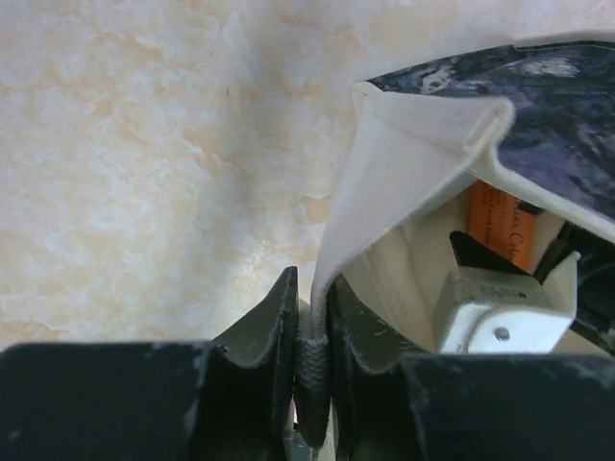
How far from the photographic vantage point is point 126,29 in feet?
1.025

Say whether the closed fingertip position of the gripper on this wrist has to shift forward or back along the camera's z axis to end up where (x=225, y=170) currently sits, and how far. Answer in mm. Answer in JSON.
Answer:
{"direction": "forward", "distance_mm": 200}

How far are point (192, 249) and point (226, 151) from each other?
0.101m

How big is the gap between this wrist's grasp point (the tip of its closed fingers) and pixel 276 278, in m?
0.236

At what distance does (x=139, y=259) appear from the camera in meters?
0.364

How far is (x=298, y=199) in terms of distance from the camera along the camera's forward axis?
1.185ft

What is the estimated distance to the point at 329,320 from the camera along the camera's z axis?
4.38 inches

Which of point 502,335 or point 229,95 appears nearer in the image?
point 502,335

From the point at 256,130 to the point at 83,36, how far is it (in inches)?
6.34

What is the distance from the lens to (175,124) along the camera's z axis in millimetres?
335

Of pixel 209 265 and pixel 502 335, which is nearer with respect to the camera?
pixel 502 335

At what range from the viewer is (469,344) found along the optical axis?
6.22 inches

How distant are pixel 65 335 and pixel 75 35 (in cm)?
28.3

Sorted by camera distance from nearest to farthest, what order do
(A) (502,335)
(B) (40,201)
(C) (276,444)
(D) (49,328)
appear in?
(C) (276,444)
(A) (502,335)
(B) (40,201)
(D) (49,328)

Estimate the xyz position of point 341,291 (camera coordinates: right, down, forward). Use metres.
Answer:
(0.009, 0.019, 0.121)

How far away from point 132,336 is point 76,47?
27.3 cm

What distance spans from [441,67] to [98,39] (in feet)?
0.964

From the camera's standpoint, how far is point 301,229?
14.54 inches

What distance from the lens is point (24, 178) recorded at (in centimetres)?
33.5

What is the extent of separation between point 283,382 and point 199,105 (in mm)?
305

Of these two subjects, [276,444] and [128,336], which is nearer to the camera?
[276,444]

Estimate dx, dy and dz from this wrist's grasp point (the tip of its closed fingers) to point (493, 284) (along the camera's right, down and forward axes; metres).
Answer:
(0.080, 0.005, 0.017)

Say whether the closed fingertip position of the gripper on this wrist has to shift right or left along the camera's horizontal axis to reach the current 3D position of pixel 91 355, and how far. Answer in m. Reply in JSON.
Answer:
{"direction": "left", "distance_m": 0.021}

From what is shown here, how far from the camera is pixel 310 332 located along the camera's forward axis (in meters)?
0.107

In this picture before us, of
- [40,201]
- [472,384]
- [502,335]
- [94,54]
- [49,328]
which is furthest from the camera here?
[49,328]

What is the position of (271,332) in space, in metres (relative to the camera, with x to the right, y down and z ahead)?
(-0.009, 0.024, 0.087)

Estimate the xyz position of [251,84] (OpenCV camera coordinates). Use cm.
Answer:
(-5.4, -13.0, 33.2)
